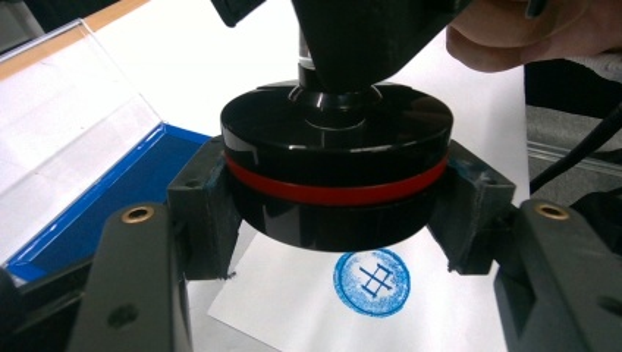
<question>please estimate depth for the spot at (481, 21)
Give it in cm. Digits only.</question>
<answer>11.8</answer>
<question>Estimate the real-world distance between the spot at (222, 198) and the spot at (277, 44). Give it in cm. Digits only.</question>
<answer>32.6</answer>
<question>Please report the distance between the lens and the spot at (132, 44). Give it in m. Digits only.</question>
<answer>0.376</answer>
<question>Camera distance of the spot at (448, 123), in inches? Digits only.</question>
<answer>3.2</answer>
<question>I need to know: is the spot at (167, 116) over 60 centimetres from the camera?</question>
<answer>No.</answer>
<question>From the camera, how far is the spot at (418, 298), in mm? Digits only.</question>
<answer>173</answer>
